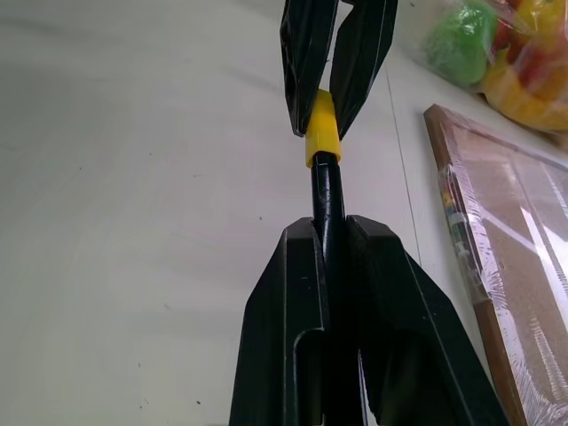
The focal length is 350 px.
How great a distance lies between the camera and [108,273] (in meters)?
0.18

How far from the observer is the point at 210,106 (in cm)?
26.6

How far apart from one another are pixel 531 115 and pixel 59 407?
570 millimetres

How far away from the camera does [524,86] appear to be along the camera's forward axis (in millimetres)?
437

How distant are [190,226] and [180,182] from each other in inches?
1.23

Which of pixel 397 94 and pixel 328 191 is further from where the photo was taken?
pixel 397 94

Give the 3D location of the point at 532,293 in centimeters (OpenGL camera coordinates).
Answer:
(23.4, -7.5, -32.1)

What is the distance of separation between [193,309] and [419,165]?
26.8 cm

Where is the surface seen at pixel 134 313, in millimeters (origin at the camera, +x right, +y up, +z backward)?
(-74, -51, -176)

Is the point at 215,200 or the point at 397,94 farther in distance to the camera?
the point at 397,94

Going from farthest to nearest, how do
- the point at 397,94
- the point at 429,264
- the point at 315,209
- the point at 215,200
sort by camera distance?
1. the point at 397,94
2. the point at 429,264
3. the point at 215,200
4. the point at 315,209

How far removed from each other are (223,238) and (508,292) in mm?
256

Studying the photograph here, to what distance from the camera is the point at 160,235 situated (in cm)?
20.1

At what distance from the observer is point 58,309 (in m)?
0.16

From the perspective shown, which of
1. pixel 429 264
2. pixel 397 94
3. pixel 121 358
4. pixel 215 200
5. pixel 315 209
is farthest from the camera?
pixel 397 94

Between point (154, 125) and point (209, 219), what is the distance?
0.248 feet

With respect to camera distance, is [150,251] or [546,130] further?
[546,130]

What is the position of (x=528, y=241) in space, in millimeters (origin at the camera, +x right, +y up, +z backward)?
(255, -30, -355)

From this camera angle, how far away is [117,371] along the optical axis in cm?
16.2

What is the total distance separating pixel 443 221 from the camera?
1.071 ft

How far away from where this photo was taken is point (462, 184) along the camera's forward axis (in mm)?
340

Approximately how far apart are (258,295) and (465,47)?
19.05 inches

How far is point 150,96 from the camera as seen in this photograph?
0.24m
